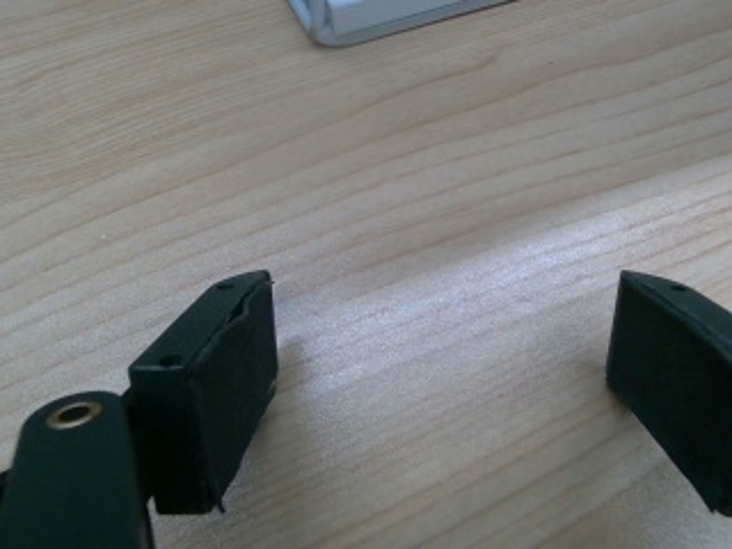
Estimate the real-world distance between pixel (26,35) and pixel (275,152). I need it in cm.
10.2
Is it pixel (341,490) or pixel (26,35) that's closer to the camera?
pixel (341,490)
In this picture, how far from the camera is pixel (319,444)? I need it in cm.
10.0
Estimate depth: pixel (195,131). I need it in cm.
14.4
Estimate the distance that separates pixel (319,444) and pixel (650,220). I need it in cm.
9.7
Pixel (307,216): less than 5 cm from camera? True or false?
False
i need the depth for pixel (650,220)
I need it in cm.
12.1
